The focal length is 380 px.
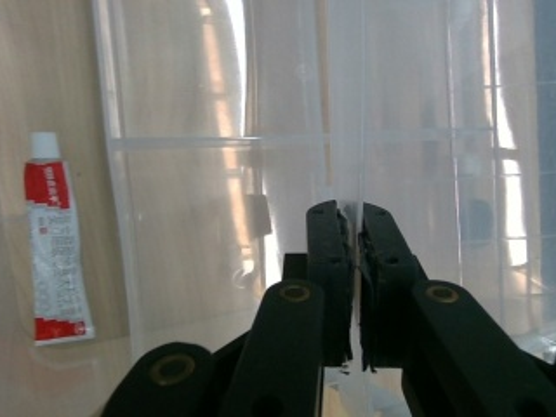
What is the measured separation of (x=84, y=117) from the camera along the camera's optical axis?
0.258m

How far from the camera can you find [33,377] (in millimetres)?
254

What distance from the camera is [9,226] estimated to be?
9.78 inches

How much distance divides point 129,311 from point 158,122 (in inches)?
5.25

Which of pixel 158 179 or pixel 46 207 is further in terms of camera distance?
pixel 158 179

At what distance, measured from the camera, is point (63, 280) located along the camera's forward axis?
0.249 m

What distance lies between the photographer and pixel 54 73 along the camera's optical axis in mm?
254

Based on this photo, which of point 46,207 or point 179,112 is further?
point 179,112

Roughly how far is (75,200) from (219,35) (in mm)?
149

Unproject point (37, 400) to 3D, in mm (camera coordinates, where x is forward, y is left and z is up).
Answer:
(254, 152, -122)

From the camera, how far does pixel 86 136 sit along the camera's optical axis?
0.258m

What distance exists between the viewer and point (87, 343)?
10.41 inches

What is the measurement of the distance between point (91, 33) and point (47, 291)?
0.168 metres

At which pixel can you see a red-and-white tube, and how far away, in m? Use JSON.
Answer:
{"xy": [52, 252], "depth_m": 0.247}

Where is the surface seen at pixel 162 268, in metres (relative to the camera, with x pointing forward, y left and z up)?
(0.277, 0.081, -0.043)

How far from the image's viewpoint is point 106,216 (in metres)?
0.263

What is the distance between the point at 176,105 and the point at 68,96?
6.6cm
